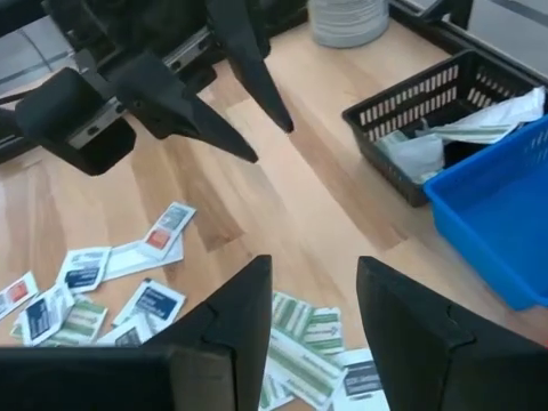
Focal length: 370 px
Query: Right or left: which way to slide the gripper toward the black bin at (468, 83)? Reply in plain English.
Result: With the gripper as reference, the black bin at (468, 83) sits to the right.
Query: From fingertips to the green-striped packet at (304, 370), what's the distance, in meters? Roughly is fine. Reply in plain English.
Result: The straight-line distance between the gripper tips and the green-striped packet at (304, 370) is 0.19 m.
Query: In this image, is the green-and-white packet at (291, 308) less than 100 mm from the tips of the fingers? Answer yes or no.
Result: No.
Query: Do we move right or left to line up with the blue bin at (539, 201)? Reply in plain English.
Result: To center on the blue bin at (539, 201), the arm must translate right.
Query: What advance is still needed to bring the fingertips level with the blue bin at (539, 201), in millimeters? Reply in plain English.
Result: Moving straight along its axis, the tool tip reaches the level of the blue bin at (539, 201) after 197 mm.
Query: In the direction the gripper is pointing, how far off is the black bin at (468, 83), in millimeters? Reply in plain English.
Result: The gripper's remaining advance to be level with the black bin at (468, 83) is 300 mm.
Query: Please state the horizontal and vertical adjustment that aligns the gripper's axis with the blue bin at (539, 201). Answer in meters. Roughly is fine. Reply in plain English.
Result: The in-plane displacement from the gripper axis to the blue bin at (539, 201) amounts to 0.21 m to the right and 0.05 m down.
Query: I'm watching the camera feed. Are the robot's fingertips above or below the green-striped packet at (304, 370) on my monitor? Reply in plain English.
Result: In the picture, the robot's fingertips are above the green-striped packet at (304, 370).
